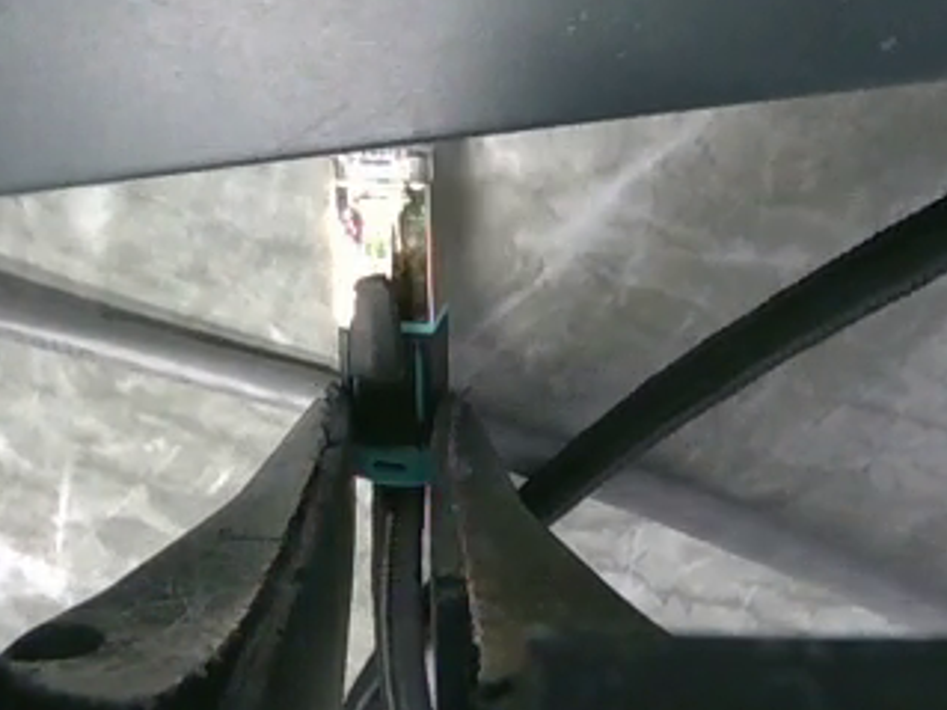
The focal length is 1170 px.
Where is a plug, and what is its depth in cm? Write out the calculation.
Position in the image: (390, 357)
Edges: (337, 322), (444, 314)
Size in pixels = √((444 − 337)² + (322 − 314)²) = 107 px
Real size ≈ 1.3 cm
Distance from the camera = focal length × real size / size in pixels = 1170 × 1.3 / 107 = 14.2 cm
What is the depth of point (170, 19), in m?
0.110
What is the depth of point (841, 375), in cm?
13.9
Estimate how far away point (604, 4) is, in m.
0.099
